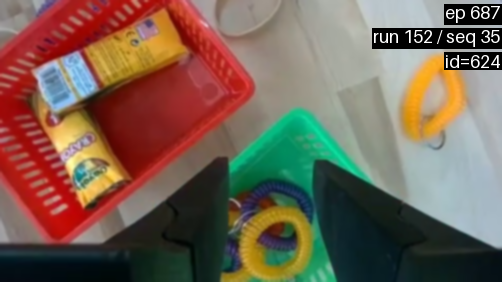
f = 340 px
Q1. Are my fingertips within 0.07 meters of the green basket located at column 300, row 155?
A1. nope

